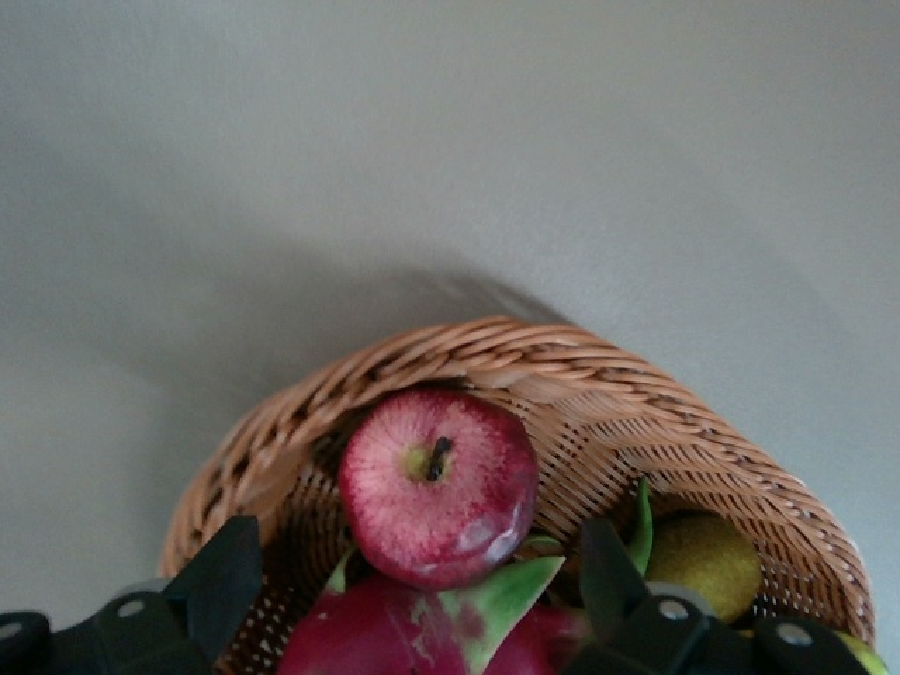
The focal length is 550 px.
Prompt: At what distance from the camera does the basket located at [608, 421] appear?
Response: 25.6 centimetres

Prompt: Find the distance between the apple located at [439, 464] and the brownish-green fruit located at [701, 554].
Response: 16.3 centimetres

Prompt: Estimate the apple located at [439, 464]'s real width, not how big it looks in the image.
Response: 6.8 centimetres

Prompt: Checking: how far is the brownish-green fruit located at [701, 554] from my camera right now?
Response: 26.5 centimetres

